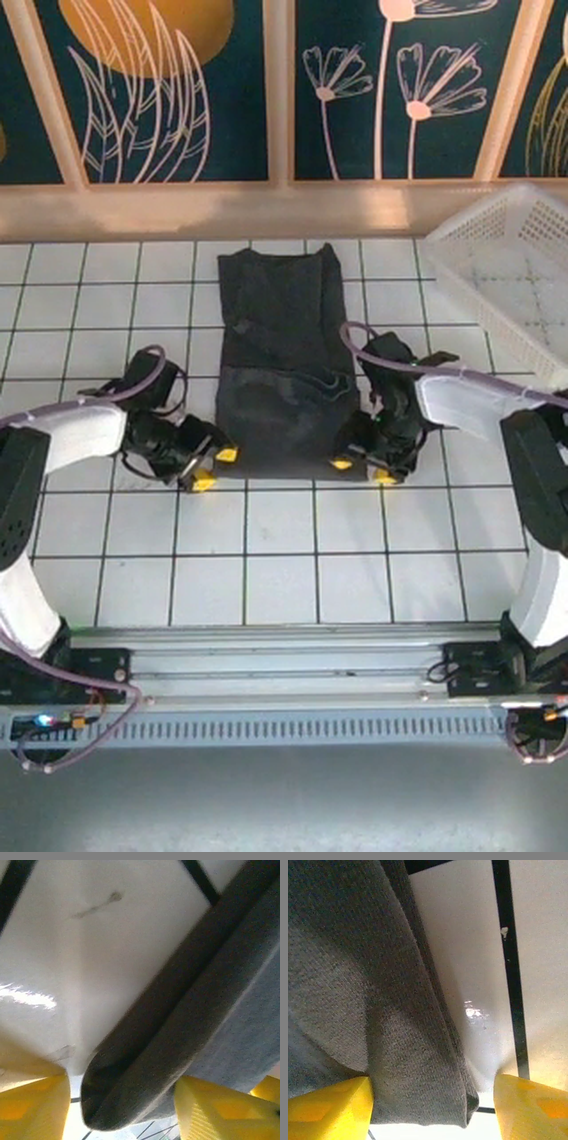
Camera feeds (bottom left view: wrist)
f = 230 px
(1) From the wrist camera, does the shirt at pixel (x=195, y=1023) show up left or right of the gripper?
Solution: Right
